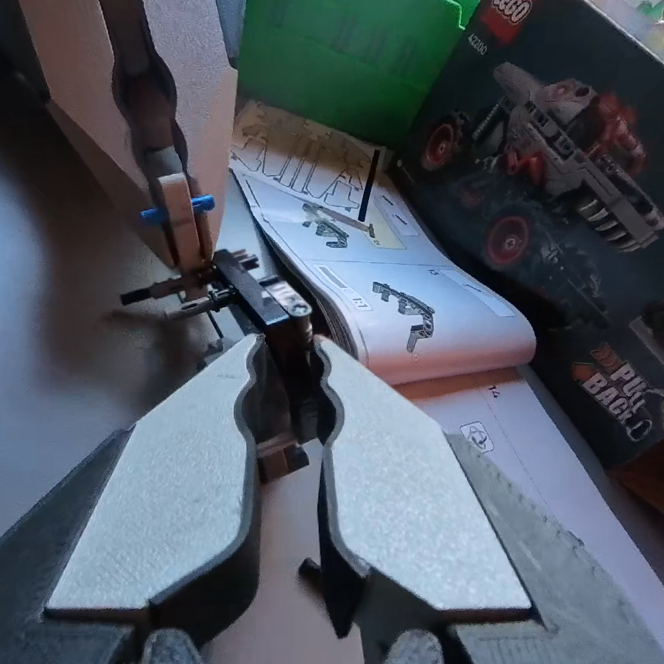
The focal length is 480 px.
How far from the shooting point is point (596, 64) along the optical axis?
267mm

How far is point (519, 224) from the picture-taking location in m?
0.305

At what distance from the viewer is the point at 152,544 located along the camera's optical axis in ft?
0.219

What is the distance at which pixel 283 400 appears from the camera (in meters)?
0.145

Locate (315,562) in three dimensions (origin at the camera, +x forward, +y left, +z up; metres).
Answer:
(0.172, 0.007, -0.089)

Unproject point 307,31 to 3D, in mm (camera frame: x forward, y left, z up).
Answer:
(342, 20, 194)

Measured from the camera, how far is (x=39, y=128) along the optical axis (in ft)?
0.852

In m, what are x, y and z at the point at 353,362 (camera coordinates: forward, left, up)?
(0.120, -0.004, -0.009)

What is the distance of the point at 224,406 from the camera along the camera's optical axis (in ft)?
0.327

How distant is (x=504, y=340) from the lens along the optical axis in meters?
0.269

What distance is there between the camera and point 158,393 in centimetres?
18.9

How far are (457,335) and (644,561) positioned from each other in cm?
14.6

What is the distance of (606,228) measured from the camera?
0.877 feet
